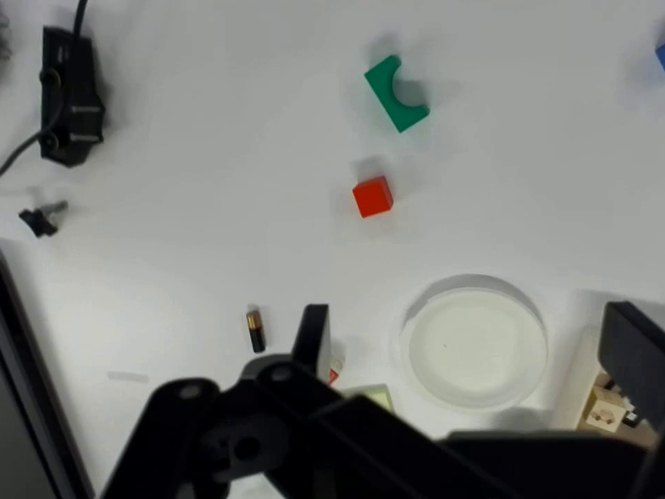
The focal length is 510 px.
Looking at this photo, what's the depth of the white plate at x=476, y=346? Tell me briefly.
Answer:
Maybe 52.8 cm.
How far is the spot at pixel x=402, y=199 located from the white plate at x=476, y=346? Tell me briefly.
Answer:
roughly 17.7 cm
How far do you reckon the spot at pixel x=256, y=217 is from the spot at pixel x=500, y=305? Answer in a sentence.
Answer:
That's roughly 26.8 cm.
Now determine: the spot at pixel x=168, y=180 or the spot at pixel x=625, y=39, which is farther from the camera? Answer in a sentence.
Answer:
The spot at pixel x=168, y=180, it's more distant.
Can you tell me which is farther away, the spot at pixel x=402, y=199 or the spot at pixel x=118, y=351? Tell me briefly.
Answer:
the spot at pixel x=118, y=351
Range to the spot at pixel x=256, y=217? Tell me briefly.
Answer:
54.2 cm or so.
